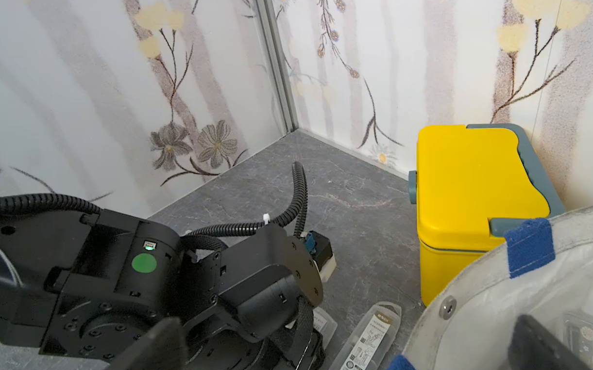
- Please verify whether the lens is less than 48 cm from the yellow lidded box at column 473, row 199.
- Yes
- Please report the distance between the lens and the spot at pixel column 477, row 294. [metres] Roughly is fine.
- Around 0.22 m.
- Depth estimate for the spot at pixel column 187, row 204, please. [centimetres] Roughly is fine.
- Around 75 cm.
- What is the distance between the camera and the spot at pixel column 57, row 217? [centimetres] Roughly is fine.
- Looks like 24 cm.
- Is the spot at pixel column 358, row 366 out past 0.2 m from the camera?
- Yes
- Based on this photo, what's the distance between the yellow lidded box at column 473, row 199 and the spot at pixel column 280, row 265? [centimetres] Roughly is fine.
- Close to 26 cm.
